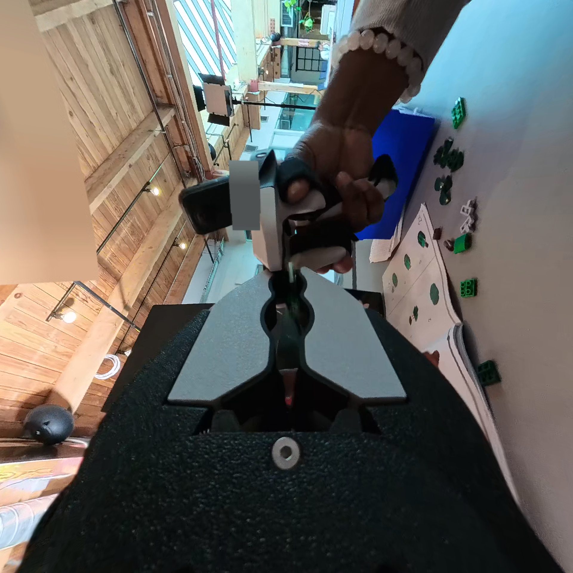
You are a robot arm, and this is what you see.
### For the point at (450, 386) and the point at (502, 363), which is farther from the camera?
In terms of distance to the camera, between the point at (450, 386) and the point at (502, 363) the larger belongs to the point at (502, 363).

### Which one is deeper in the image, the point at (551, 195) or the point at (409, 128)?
Of the point at (409, 128) and the point at (551, 195), the camera is farther from the point at (409, 128).

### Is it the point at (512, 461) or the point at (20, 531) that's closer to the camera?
The point at (512, 461) and the point at (20, 531) differ in depth, and the closer of them is the point at (512, 461).

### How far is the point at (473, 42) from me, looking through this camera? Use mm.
The image puts the point at (473, 42) at a depth of 278mm.

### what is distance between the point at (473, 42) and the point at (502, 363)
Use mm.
Measured point to point, the point at (473, 42) and the point at (502, 363) are 357mm apart.

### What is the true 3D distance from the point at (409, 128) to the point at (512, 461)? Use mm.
The point at (409, 128) and the point at (512, 461) are 381mm apart.

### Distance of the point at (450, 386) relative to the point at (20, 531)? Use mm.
The estimated distance from the point at (450, 386) to the point at (20, 531) is 3147mm.

